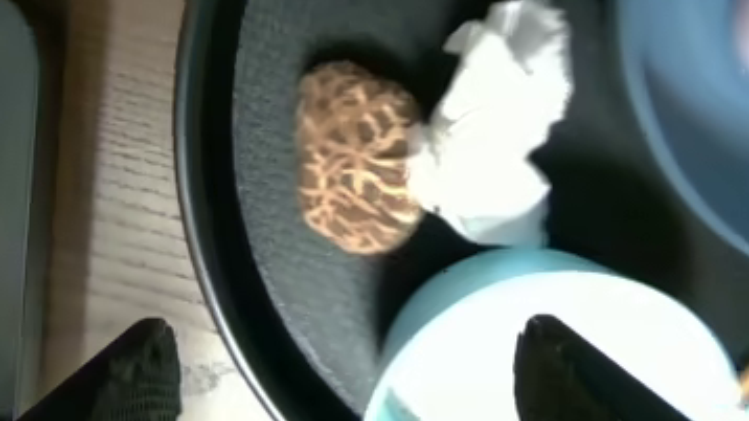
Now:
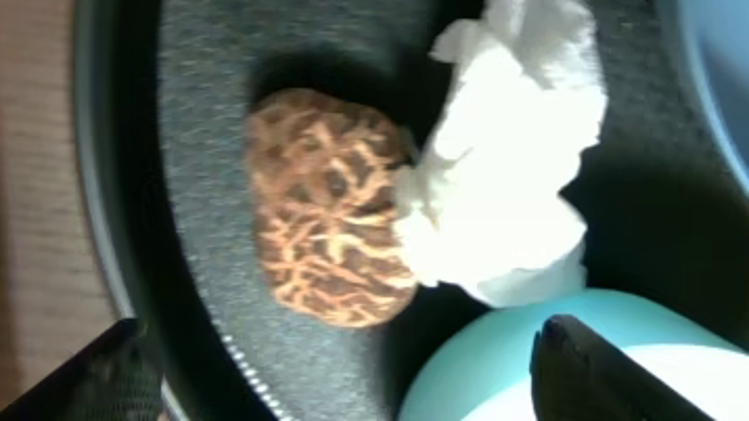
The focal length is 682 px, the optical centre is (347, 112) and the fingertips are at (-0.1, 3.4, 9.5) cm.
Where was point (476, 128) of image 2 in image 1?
[474, 97]
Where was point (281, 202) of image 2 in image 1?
[323, 141]
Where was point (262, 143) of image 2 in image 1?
[314, 96]
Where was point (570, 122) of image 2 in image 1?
[542, 101]
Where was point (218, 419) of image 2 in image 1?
[250, 335]
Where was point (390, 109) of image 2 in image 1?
[408, 85]
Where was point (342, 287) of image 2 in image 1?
[358, 216]
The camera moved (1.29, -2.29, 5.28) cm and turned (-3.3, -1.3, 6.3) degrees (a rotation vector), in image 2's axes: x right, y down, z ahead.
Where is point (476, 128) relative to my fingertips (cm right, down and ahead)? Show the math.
Match in image 1: (474, 97)
Lens distortion: small
Without the rotation = (474, 97) rotated by (3.3, 1.3, -6.3) degrees = (486, 43)
Parallax in y = 43 − 128 = -85 px
Pixels from centre = 43 − 112 = -69 px
Depth = (focal length × move down − pixels from centre × move ahead) / parallax = (682 × (-2.29) − (-69) × 5.28) / (-85) = (-1561.78 − (-364.32)) / (-85) = -1197.46 / (-85) = 14.1 cm
Right of the camera = (x − centre x) × depth / focal length = (476 − 347) × 14.1 / 682 = 2.7 cm
Down from the camera = (y − centre y) × depth / focal length = (128 − 112) × 14.1 / 682 = 0.3 cm
From the fingertips = (right, down, depth) − fingertips = (2.7, 0.3, 14.1) − (-0.1, 3.4, 9.5) = (2.8, -3.1, 4.6) cm
Would closing now pinch that exact spot? no
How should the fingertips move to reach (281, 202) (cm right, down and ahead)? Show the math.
Match in image 1: (323, 141)
Lens distortion: small
Without the rotation = (323, 141) rotated by (3.3, 1.3, -6.3) degrees = (340, 103)
Parallax in y = 103 − 202 = -99 px
Pixels from centre = 103 − 112 = -9 px
Depth = (focal length × move down − pixels from centre × move ahead) / parallax = (682 × (-2.29) − (-9) × 5.28) / (-99) = (-1561.78 − (-47.52)) / (-99) = -1514.26 / (-99) = 15.3 cm
Right of the camera = (x − centre x) × depth / focal length = (281 − 347) × 15.3 / 682 = -1.5 cm
Down from the camera = (y − centre y) × depth / focal length = (202 − 112) × 15.3 / 682 = 2.0 cm
From the fingertips = (right, down, depth) − fingertips = (-1.5, 2.0, 15.3) − (-0.1, 3.4, 9.5) = (-1.4, -1.4, 5.8) cm
Would closing now pinch that exact spot? no
